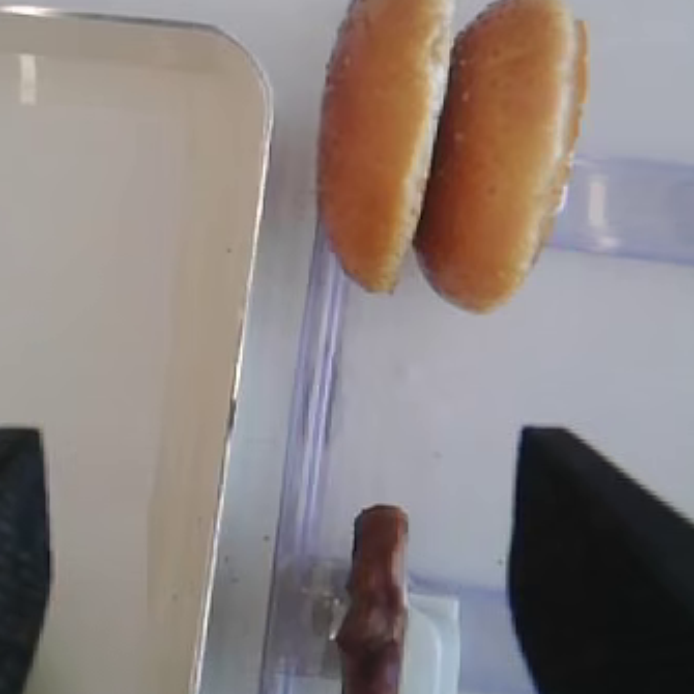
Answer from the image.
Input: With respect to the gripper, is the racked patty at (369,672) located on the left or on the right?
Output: right
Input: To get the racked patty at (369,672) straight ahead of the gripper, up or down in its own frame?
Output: down
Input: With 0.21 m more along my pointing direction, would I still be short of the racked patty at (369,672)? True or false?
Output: false
